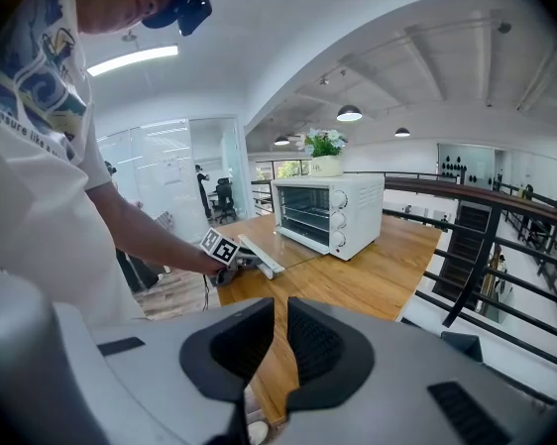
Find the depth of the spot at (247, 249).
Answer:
51.3 cm
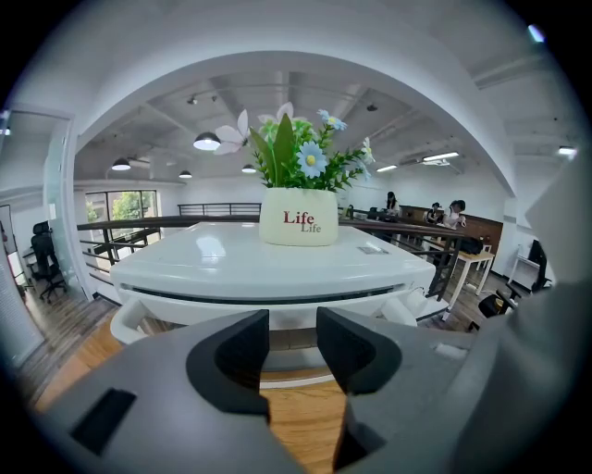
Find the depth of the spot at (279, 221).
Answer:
17.9 cm
